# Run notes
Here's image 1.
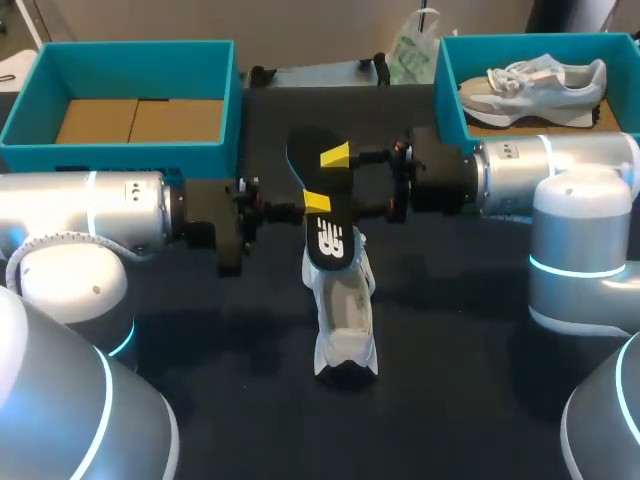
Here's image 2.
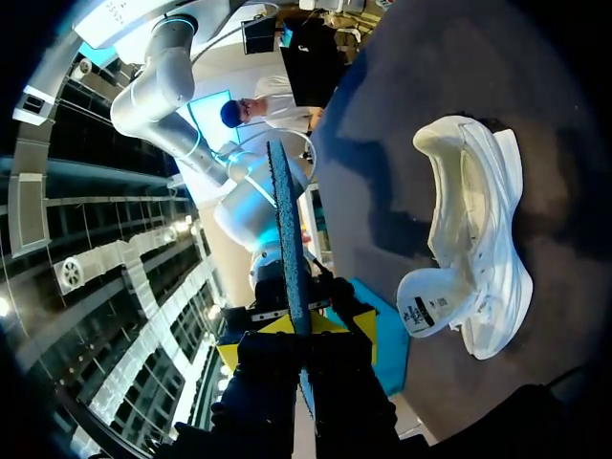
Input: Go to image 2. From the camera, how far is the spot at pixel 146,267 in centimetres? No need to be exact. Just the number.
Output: 386
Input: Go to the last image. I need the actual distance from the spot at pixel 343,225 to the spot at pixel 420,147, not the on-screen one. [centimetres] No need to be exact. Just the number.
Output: 62
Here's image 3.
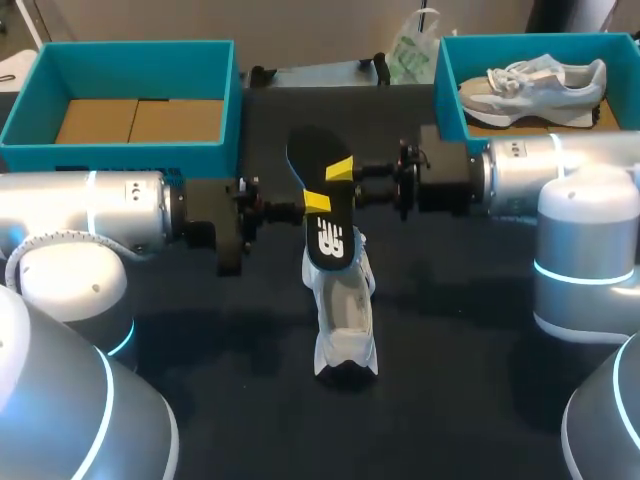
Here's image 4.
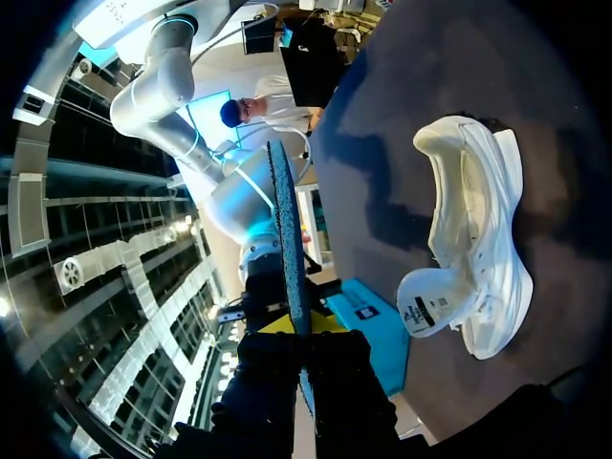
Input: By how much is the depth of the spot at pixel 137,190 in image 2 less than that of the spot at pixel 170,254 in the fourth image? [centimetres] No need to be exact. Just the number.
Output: 105
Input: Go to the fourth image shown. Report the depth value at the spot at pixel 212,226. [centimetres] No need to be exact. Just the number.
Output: 225
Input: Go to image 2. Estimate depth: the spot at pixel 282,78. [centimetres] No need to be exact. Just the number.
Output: 112
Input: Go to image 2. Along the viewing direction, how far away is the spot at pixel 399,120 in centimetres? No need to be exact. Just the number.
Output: 30
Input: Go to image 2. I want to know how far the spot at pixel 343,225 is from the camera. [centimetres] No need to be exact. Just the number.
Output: 76
